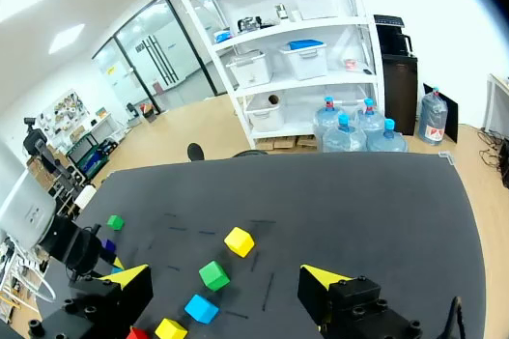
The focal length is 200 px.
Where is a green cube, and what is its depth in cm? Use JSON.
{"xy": [213, 276], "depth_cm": 27.5}
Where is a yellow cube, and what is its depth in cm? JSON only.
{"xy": [240, 241], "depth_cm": 29.8}
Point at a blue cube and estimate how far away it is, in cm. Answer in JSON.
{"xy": [199, 307], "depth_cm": 24.7}
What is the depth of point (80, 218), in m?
0.653
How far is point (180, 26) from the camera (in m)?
2.379
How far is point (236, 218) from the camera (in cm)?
37.3
